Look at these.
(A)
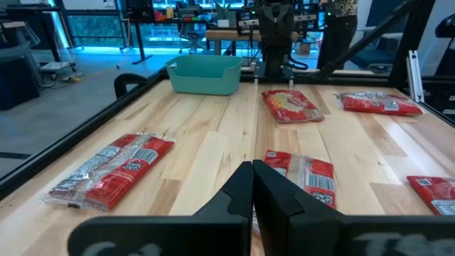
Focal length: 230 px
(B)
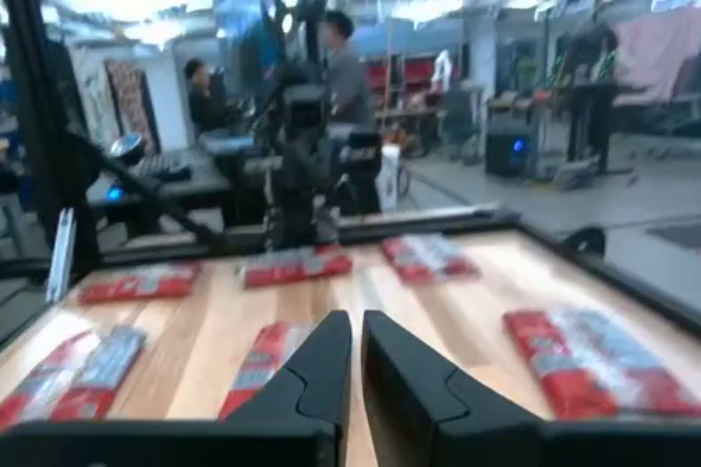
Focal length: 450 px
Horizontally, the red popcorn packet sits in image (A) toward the right.
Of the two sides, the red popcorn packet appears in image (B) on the right.
